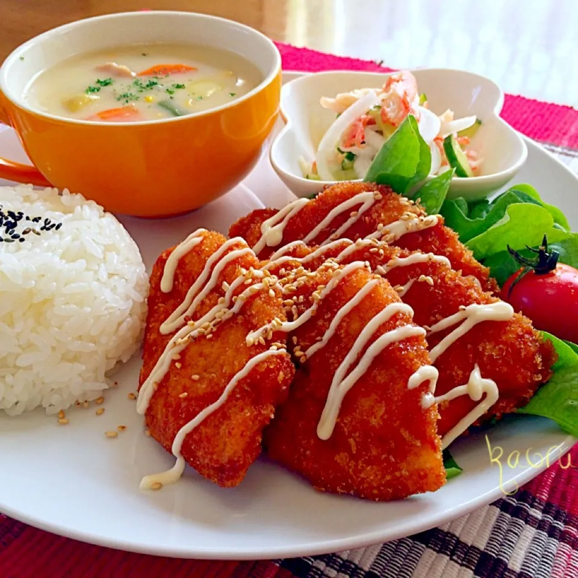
**Work out whether the fried chicken cutlet at (438, 304) or the spot at pixel (179, 70) is the more distant one.**
The spot at pixel (179, 70)

**The white flower-shaped bowl at (439, 99) is how far from the camera (meters)?**
Approximately 0.445 m

**I'd like to know the distance between the cucumber slice in salad at (457, 157) and the carrot slice in soup at (165, 70). (Unit: meters)**
Approximately 0.124 m

**Guess how far the spot at pixel (497, 246) is from the lens. (Unit: meters)**
Approximately 0.360 m

**Of the spot at pixel (41, 380) and the cucumber slice in salad at (457, 157), which has the smaller depth?**
The spot at pixel (41, 380)

